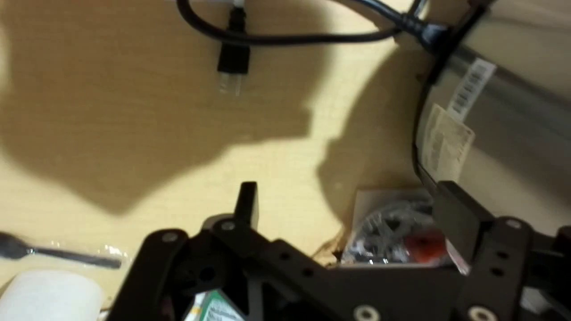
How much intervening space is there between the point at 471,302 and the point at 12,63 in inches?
12.93

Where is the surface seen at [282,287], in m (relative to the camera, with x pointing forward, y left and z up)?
(0.084, 0.001, -0.033)

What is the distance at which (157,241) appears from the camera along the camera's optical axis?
10.3 cm

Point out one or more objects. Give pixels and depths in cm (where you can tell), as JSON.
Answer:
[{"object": "wrapped utensil", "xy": [67, 256], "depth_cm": 37.3}, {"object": "black rice cooker cable", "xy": [290, 40]}]

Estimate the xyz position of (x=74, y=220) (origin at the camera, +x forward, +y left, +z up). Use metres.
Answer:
(0.347, 0.226, -0.064)

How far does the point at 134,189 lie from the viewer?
0.335 meters

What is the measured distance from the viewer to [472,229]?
129mm

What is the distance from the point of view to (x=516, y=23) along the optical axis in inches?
8.89

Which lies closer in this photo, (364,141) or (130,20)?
(130,20)

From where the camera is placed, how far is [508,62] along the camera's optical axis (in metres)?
0.217

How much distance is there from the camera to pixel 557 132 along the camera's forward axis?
18.2 cm

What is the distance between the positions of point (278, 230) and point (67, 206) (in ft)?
0.742

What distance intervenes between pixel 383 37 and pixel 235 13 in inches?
4.89

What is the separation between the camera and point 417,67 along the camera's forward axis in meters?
0.299

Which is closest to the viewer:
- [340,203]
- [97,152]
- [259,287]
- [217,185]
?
[259,287]

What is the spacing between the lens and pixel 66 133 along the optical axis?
0.290m

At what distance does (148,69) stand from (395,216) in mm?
293

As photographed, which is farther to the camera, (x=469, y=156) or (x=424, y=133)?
(x=424, y=133)
